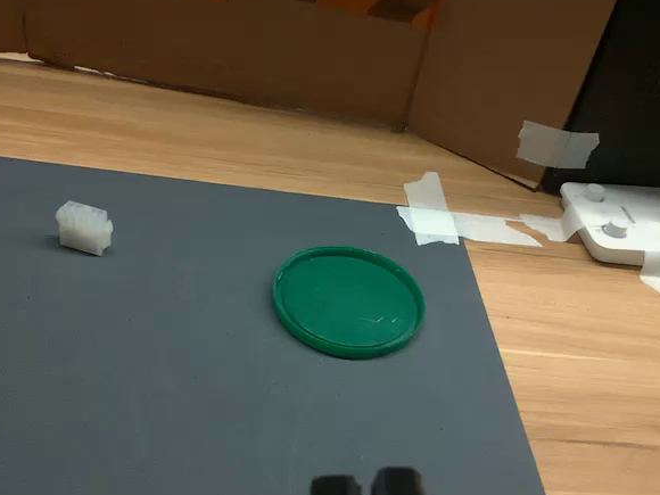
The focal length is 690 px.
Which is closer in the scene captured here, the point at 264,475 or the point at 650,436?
the point at 264,475

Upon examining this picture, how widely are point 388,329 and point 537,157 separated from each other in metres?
0.23

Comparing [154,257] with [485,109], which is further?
[485,109]

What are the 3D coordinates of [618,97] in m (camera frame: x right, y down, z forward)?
(0.205, -0.107, 0.497)

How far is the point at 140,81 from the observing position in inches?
22.68

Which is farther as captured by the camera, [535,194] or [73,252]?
[535,194]

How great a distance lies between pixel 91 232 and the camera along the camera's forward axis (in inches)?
15.21

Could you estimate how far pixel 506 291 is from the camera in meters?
0.43

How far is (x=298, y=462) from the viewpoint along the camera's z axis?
30.6 cm

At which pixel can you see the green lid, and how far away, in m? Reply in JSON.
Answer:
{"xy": [349, 300], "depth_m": 0.395}

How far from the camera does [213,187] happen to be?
47.0cm

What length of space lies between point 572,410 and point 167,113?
0.36 m

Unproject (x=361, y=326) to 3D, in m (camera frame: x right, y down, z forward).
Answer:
(0.017, 0.043, 0.380)

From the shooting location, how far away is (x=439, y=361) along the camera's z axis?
0.37m

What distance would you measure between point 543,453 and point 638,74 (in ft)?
0.95

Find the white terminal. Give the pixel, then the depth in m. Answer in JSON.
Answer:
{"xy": [85, 228], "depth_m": 0.386}

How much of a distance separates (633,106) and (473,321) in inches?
8.65

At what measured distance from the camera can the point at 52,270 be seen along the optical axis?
1.239 ft

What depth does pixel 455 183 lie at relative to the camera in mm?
535
